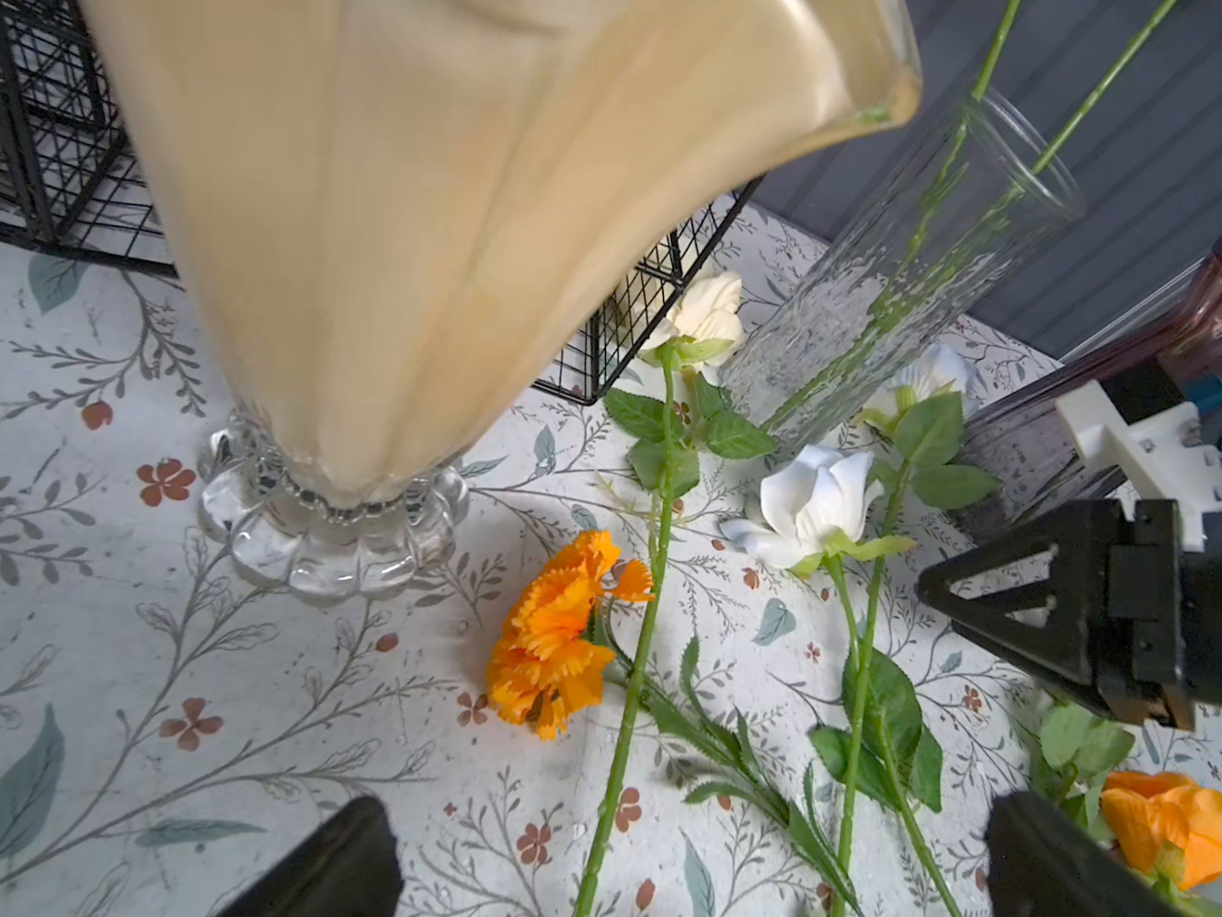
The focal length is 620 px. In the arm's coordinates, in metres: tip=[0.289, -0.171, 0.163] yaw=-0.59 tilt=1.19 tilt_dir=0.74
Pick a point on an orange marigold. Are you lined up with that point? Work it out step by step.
Orange marigold: pixel (560, 630)
Where the gripper would land if lowered straight down: (454, 908)
Gap right in the image ~ 0.012 m
Gap up in the image ~ 0.077 m
Image right, in the arm's axes = (cos(yaw), sin(yaw)) = (cos(-0.59), sin(-0.59)) = (0.831, -0.556)
Image up, in the arm's axes = (-sin(yaw), cos(yaw)) = (0.556, 0.831)
Move = gap right * image right + gap up * image up = 0.012 * (0.831, -0.556) + 0.077 * (0.556, 0.831) = (0.053, 0.057) m
Target = tip + move = (0.289, -0.171) + (0.053, 0.057) = (0.342, -0.114) m
Distance to move = sqrt(0.053**2 + 0.057**2) = 0.078 m
Lined up (within 0.02 m)? 0.078 >= 0.02, so no
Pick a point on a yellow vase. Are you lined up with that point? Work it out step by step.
Yellow vase: pixel (425, 209)
Where the gripper would land if lowered straight down: (454, 908)
Gap right in the image ~ -0.061 m
Gap up in the image ~ 0.069 m
Image right, in the arm's axes = (cos(yaw), sin(yaw)) = (cos(-0.59), sin(-0.59)) = (0.831, -0.556)
Image up, in the arm's axes = (-sin(yaw), cos(yaw)) = (0.556, 0.831)
Move = gap right * image right + gap up * image up = -0.061 * (0.831, -0.556) + 0.069 * (0.556, 0.831) = (-0.012, 0.091) m
Target = tip + move = (0.289, -0.171) + (-0.012, 0.091) = (0.277, -0.080) m
Distance to move = sqrt((-0.012)**2 + 0.091**2) = 0.092 m
Lined up (within 0.02 m)? 0.092 >= 0.02, so no
